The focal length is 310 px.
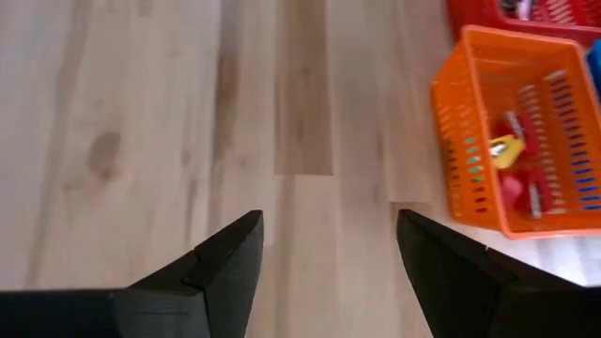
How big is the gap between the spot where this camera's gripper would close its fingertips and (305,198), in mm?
109

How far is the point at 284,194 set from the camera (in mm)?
215

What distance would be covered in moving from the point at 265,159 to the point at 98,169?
0.106 metres

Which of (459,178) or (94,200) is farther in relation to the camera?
(459,178)

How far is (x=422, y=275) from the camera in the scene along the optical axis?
8.8 cm

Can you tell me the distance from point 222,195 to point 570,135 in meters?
0.276

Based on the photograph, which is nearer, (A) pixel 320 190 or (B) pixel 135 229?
(B) pixel 135 229

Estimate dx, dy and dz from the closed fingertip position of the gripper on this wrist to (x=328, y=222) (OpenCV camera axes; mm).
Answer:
(5, 19, 108)

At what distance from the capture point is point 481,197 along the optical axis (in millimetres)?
207

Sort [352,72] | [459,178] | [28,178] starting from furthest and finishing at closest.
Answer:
[352,72], [459,178], [28,178]

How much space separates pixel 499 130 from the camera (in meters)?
0.267

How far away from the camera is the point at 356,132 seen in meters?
0.241

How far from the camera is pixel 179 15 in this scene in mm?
230

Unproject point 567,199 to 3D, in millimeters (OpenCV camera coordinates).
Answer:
(209, 25, 241)

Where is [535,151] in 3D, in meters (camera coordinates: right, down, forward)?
(0.196, -0.015, 0.257)

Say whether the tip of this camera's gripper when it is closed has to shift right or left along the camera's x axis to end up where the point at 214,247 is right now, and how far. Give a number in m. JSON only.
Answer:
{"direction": "left", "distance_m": 0.034}

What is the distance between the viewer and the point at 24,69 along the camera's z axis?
0.636 feet

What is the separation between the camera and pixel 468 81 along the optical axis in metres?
0.217

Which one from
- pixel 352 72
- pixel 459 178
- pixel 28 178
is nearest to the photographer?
pixel 28 178

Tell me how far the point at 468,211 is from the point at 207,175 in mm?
189

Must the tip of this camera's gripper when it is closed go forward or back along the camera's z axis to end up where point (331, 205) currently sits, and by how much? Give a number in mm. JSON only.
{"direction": "forward", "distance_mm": 112}

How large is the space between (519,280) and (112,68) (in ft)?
0.813

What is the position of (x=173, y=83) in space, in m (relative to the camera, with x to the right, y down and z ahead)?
(-0.095, -0.061, 0.215)

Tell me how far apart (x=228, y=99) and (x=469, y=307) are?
0.651 ft

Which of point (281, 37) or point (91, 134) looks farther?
point (281, 37)

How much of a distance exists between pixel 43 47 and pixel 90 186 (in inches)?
3.99

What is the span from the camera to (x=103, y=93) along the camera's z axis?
0.202 metres
